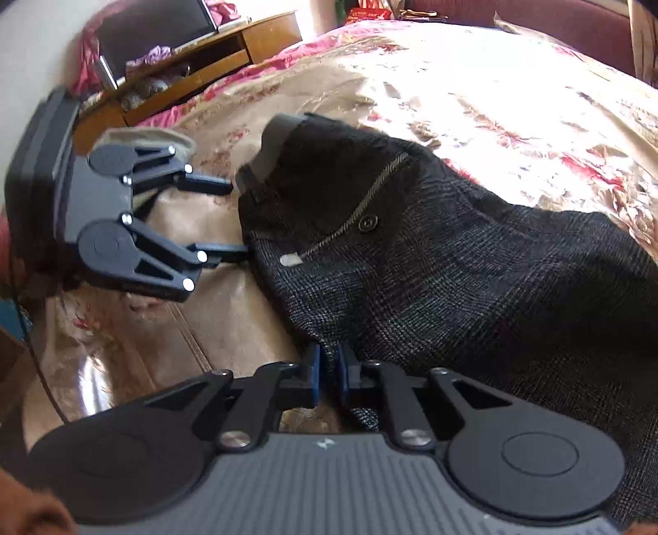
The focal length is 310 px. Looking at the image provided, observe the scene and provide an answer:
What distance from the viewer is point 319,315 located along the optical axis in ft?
0.627

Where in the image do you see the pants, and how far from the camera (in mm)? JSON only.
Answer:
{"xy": [452, 268], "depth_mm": 180}

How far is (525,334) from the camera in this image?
13.5 cm

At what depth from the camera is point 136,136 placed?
39.2 cm

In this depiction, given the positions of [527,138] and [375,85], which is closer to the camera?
[527,138]

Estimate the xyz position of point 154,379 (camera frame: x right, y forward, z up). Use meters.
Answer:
(-0.126, 0.192, -0.075)

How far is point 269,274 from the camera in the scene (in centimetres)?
22.1

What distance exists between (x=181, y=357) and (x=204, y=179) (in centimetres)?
15.7

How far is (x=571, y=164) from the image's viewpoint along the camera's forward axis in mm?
251

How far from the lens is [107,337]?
0.760ft

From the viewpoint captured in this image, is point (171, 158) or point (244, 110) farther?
point (244, 110)

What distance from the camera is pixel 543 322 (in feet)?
0.433

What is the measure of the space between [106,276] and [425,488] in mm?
194

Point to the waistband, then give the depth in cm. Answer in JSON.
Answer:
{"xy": [273, 144], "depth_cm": 28.5}

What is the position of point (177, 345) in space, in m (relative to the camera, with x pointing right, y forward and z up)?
(-0.109, 0.204, -0.050)

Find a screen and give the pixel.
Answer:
(156, 27)

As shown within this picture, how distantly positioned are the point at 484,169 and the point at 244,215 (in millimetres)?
246

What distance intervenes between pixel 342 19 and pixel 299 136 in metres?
2.398

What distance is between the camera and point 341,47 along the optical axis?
73.3cm

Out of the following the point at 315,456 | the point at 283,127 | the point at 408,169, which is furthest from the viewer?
the point at 283,127
